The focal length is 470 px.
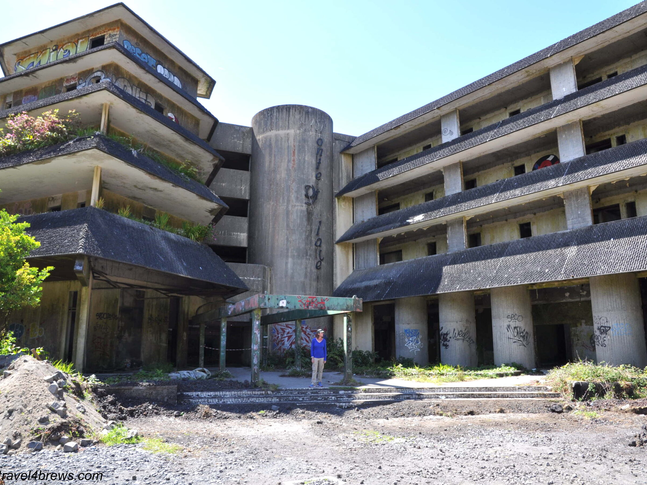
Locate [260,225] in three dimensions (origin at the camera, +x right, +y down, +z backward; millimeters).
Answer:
(-3951, -1074, -29654)

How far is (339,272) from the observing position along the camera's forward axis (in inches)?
1167

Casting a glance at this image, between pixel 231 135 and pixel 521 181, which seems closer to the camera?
pixel 521 181

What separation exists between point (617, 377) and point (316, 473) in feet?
34.2

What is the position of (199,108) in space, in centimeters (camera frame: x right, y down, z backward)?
(-636, -690, -2437)

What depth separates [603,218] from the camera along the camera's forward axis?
2167cm

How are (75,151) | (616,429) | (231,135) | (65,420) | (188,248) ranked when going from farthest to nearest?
(231,135) → (188,248) → (75,151) → (616,429) → (65,420)

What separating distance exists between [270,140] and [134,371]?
17.0m

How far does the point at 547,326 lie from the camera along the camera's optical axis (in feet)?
91.6

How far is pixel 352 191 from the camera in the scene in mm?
29300

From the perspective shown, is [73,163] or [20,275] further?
[73,163]

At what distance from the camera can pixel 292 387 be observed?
45.7 ft

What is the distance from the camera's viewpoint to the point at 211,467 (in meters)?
6.26

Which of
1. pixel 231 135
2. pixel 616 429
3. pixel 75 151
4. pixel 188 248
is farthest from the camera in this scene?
pixel 231 135

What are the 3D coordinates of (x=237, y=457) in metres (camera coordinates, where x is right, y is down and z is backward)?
(-1.24, 3.11, -6.85)

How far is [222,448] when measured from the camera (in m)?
7.37

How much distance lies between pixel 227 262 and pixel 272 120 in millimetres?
10173

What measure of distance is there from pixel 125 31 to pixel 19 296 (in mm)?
14887

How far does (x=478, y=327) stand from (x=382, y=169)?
11.4 meters

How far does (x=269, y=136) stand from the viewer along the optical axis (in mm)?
30557

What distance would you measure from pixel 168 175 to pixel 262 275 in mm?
9178

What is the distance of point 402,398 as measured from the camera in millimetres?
13086
